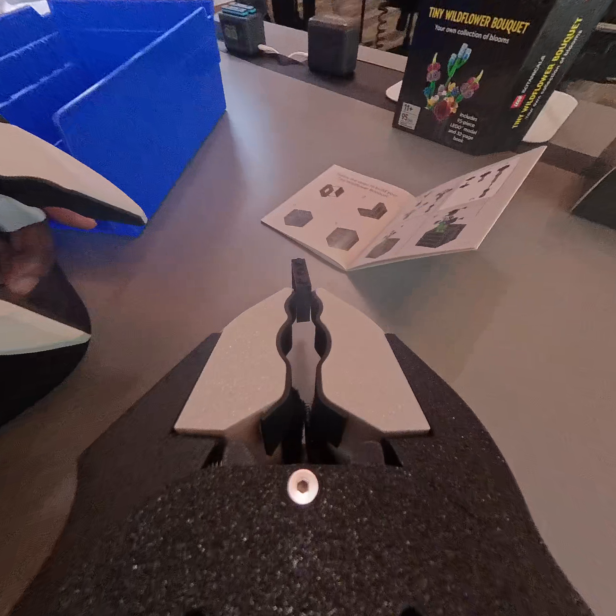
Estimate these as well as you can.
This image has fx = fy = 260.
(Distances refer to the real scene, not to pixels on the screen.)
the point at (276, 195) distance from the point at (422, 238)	16.6 centimetres
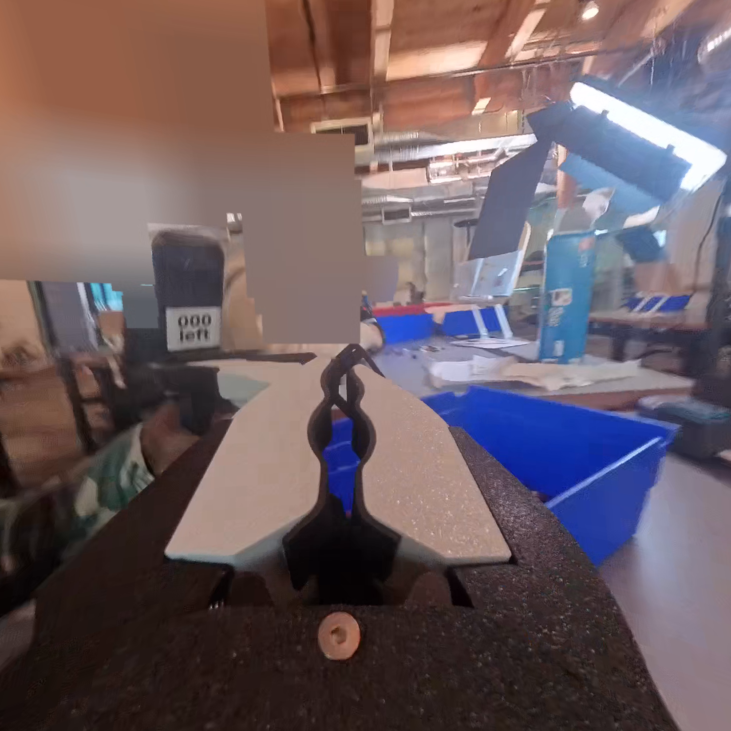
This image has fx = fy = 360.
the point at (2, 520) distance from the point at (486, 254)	127.3 centimetres
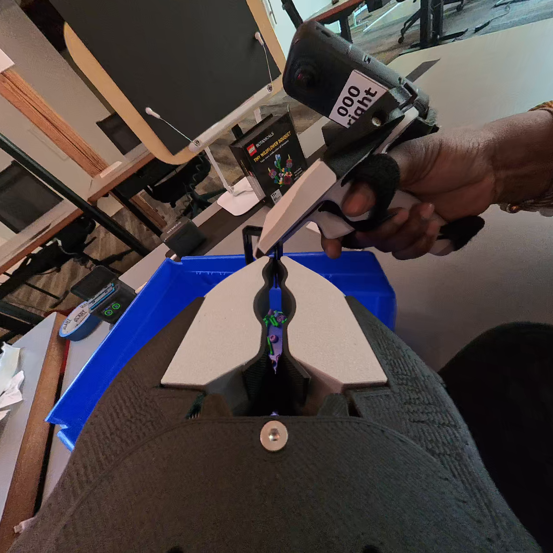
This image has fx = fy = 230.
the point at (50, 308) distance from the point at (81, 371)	332.7 centimetres
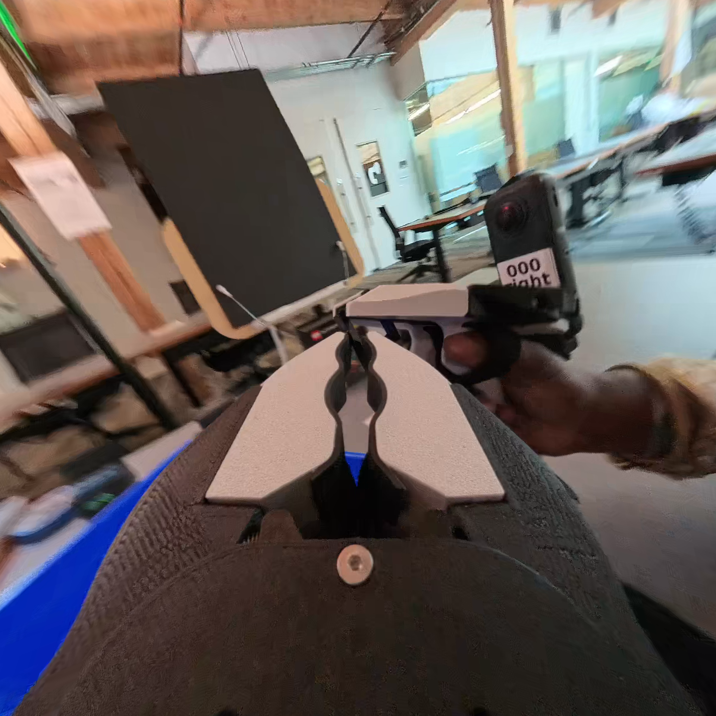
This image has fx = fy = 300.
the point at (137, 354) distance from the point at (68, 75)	442.2 centimetres
